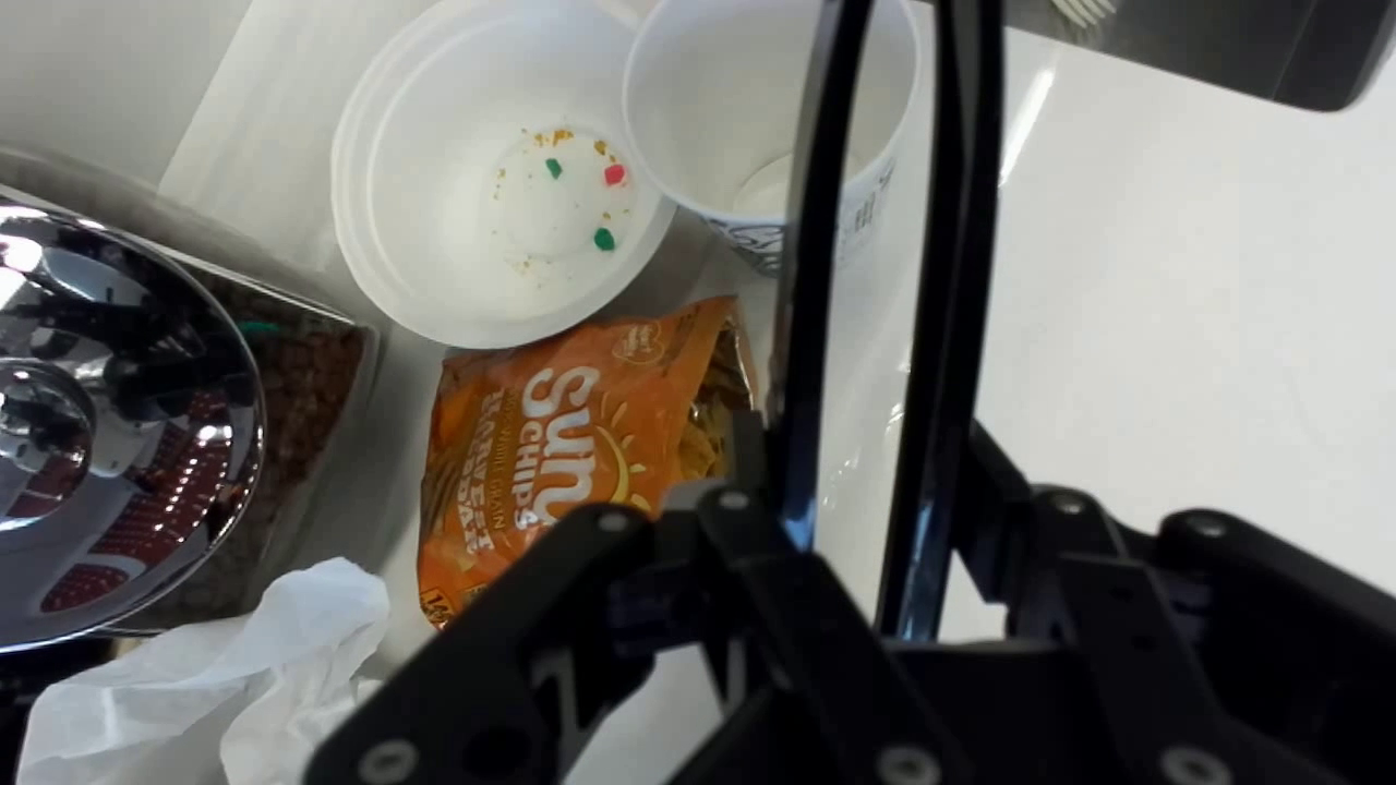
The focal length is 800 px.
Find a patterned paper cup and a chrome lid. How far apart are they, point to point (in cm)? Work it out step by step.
Patterned paper cup: pixel (698, 120), depth ≈ 28.9 cm
Chrome lid: pixel (143, 459), depth ≈ 24.2 cm
Gap across the image ≈ 20.6 cm
Depth gap = 28.9 - 24.2 = 4.7 cm
Distance = √(gap across the image² + depth gap²) = √(20.6² + 4.7²) = 21.1 cm
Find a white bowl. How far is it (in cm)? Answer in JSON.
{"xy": [416, 208], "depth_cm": 36.0}
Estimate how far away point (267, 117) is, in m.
0.420
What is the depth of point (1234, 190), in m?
0.307
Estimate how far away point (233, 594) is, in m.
0.299
